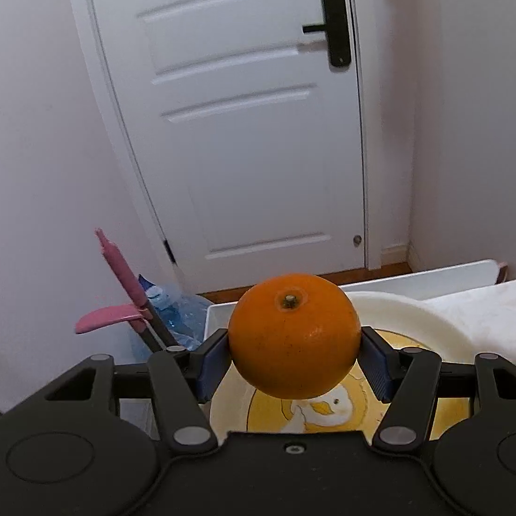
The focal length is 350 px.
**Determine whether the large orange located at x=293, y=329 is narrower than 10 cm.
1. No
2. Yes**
2. Yes

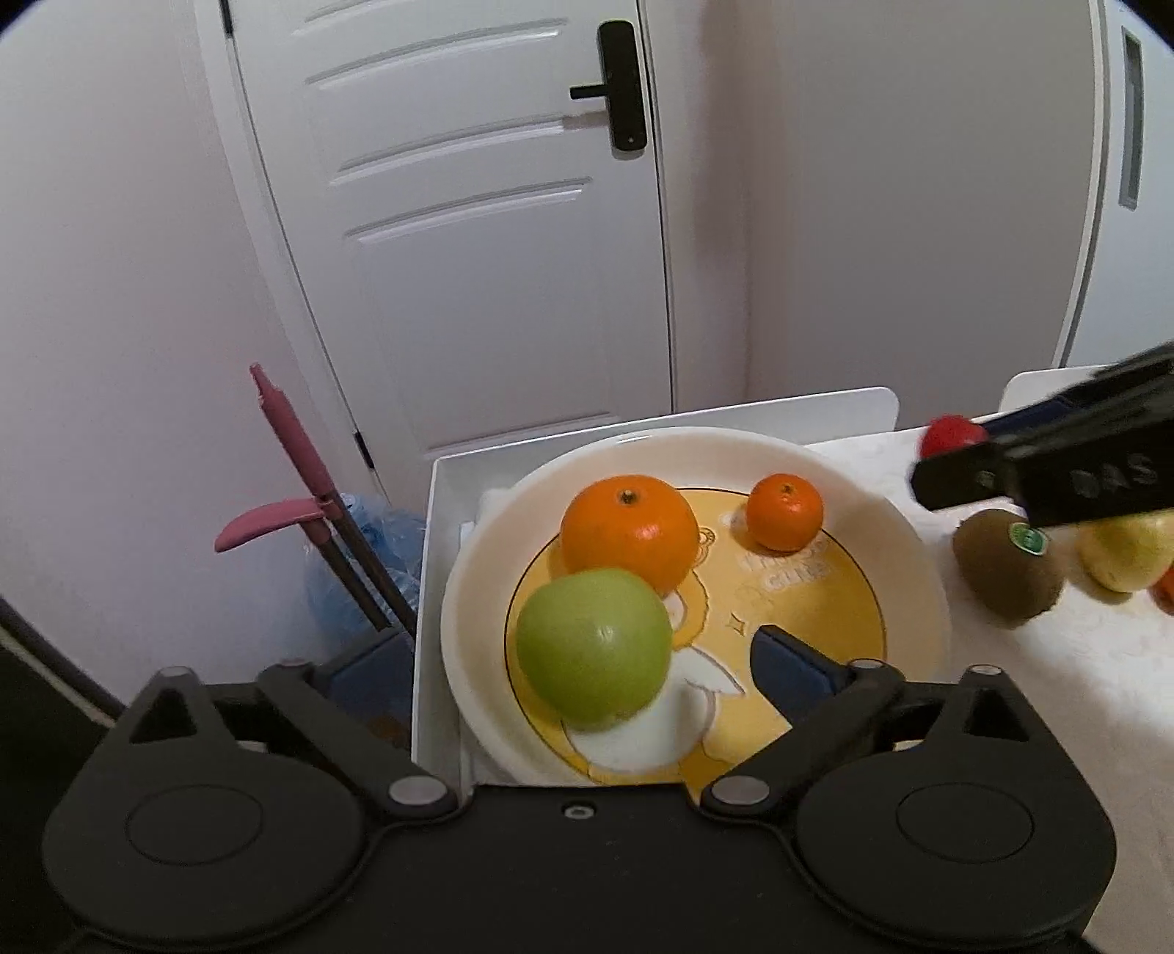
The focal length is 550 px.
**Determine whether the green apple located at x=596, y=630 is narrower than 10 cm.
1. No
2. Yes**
2. Yes

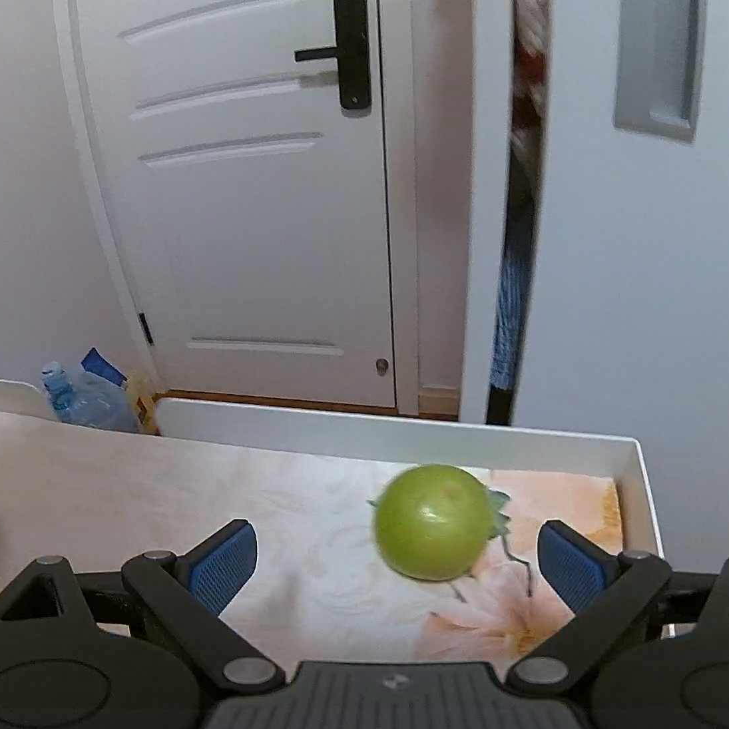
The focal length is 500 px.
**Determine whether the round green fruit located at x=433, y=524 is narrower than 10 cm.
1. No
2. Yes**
2. Yes

